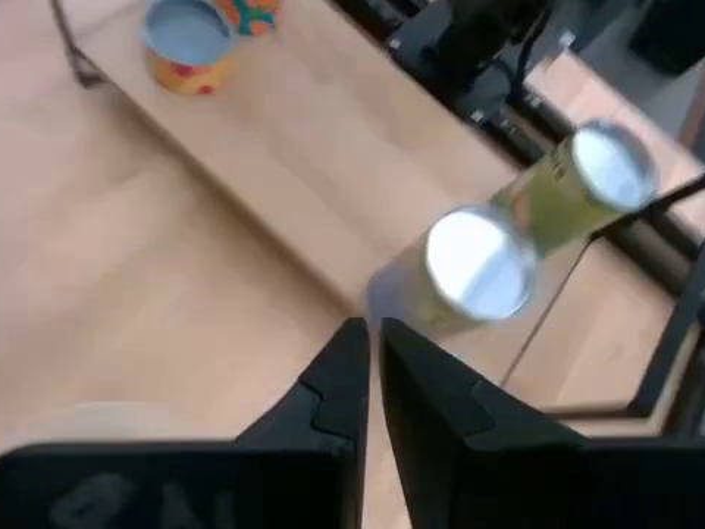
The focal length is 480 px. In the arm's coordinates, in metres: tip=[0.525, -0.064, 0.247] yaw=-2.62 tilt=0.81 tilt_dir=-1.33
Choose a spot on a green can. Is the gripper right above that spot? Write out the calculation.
Green can: at (598, 169)
Going straight down, the gripper lands at: (250, 428)
Gap right in the picture ≈ 0.197 m
Gap up in the picture ≈ 0.153 m
Picture right, in the arm's axes = (cos(yaw), sin(yaw)) = (cos(-2.62), sin(-2.62)) = (-0.867, -0.498)
Picture up, in the arm's axes = (-sin(yaw), cos(yaw)) = (0.498, -0.867)
Move = gap right * picture right + gap up * picture up = 0.197 * (-0.867, -0.498) + 0.153 * (0.498, -0.867) = (-0.095, -0.231) m
New position = tip + move = (0.525, -0.064) + (-0.095, -0.231) = (0.430, -0.295) m
Length of the move = sqrt((-0.095)^2 + (-0.231)^2) = 0.250 m
Lined up (within 0.02 m)? 0.250 >= 0.02, so no
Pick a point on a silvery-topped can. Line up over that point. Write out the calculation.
Silvery-topped can: at (481, 265)
Going straight down, the gripper lands at: (250, 428)
Gap right in the picture ≈ 0.103 m
Gap up in the picture ≈ 0.077 m
Picture right, in the arm's axes = (cos(yaw), sin(yaw)) = (cos(-2.62), sin(-2.62)) = (-0.867, -0.498)
Picture up, in the arm's axes = (-sin(yaw), cos(yaw)) = (0.498, -0.867)
Move = gap right * picture right + gap up * picture up = 0.103 * (-0.867, -0.498) + 0.077 * (0.498, -0.867) = (-0.051, -0.118) m
New position = tip + move = (0.525, -0.064) + (-0.051, -0.118) = (0.474, -0.182) m
Length of the move = sqrt((-0.051)^2 + (-0.118)^2) = 0.129 m
Lined up to begin with (within 0.02 m)? 0.129 >= 0.02, so no
